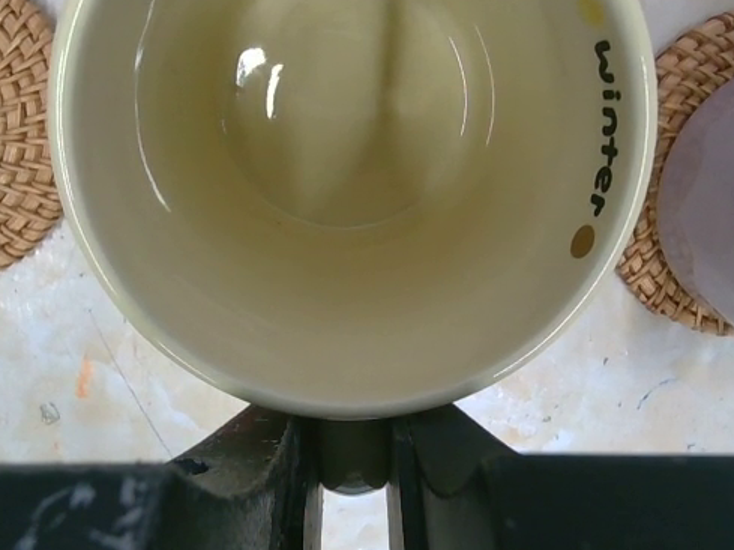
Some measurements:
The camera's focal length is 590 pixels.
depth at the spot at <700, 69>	17.7 centimetres
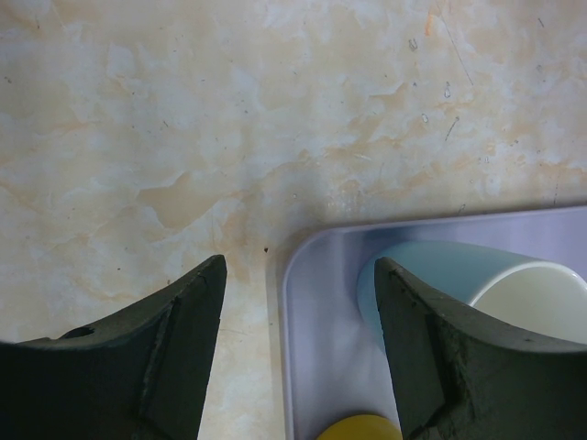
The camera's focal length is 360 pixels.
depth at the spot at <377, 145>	23.0 centimetres
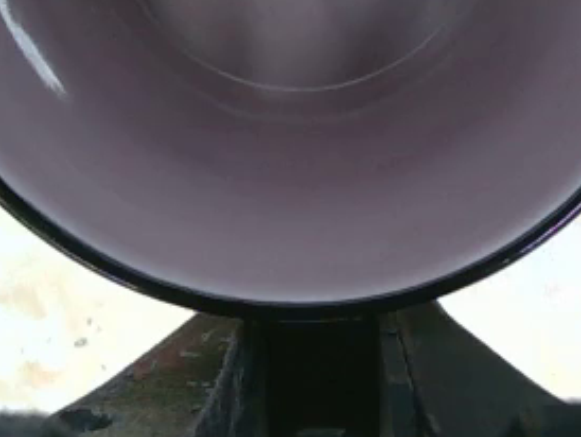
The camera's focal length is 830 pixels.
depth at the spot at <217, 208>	10.0 centimetres
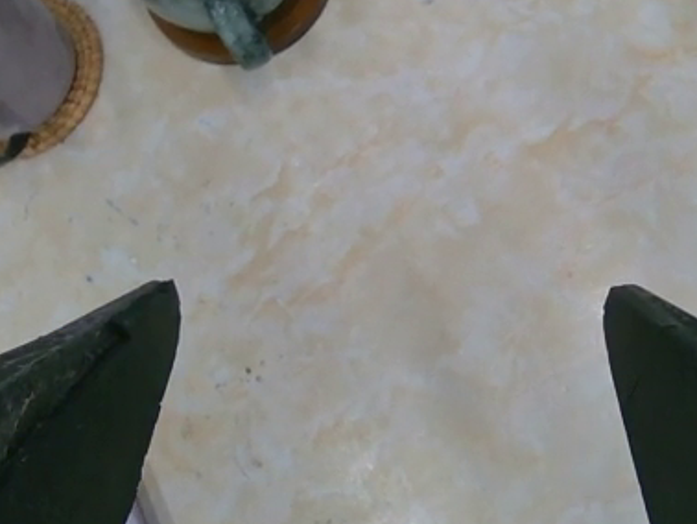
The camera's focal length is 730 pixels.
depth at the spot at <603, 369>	33.6 centimetres
